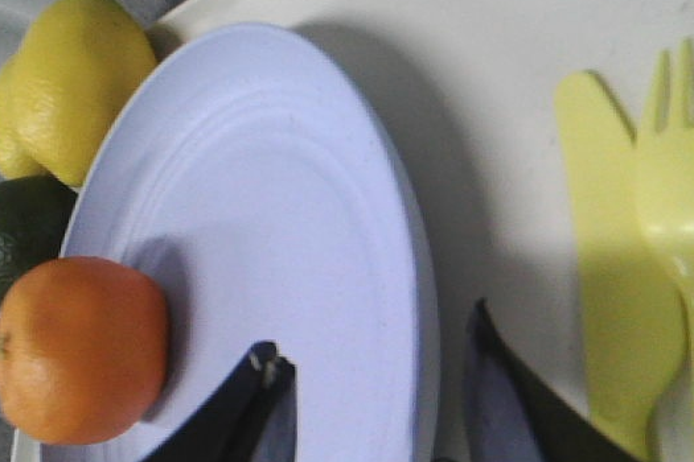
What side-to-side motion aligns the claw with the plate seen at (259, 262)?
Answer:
Just about 4.2 cm left.
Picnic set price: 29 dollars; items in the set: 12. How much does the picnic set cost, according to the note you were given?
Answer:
29 dollars
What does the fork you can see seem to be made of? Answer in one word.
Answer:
Plastic
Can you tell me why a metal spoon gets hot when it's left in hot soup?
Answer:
Metal conducts heat well, so heat from the soup travels along the spoon.
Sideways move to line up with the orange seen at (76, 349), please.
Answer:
10.4 cm left, roughly.
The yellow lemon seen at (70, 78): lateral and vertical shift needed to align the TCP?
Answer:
13.1 cm left and 2.4 cm up.
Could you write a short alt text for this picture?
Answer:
A robot gripper reaches over a pale plate with colorful fruit on one side and yellow cutlery on the other.
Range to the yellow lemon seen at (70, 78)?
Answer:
Maybe 28.5 cm.
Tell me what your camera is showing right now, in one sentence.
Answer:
A pale plate sits on a light surface with an orange fruit at its edge, yellow lemons and a dark green item beside it, yellow utensils to the right, and dark gripper fingers in front.
